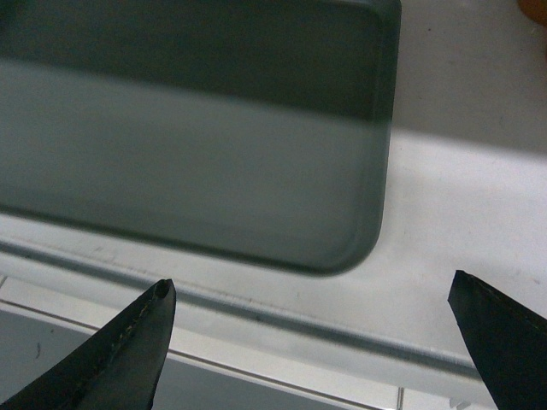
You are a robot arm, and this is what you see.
[INFO] nearer of the surface at <428, 182> and the surface at <482, 314>: the surface at <482, 314>
[INFO] the surface at <529, 326> vs the surface at <73, 161> farther: the surface at <73, 161>
[INFO] estimated 3D distance, the surface at <259, 136> to the surface at <494, 199>: 143 millimetres
[INFO] real distance the surface at <73, 161> to the surface at <428, 182>: 217 millimetres
[INFO] the surface at <494, 199> depth: 195 millimetres
